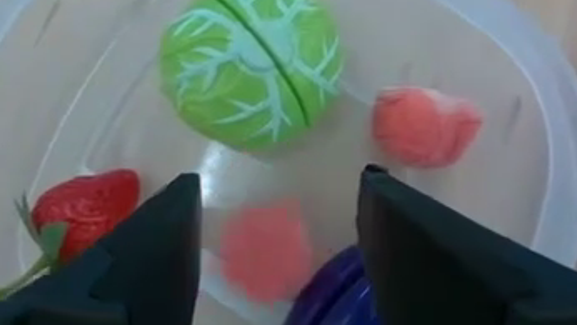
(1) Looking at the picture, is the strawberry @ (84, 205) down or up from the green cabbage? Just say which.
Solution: down
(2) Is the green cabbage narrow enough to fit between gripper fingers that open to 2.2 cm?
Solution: no
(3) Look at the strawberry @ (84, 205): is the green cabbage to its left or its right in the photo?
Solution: right
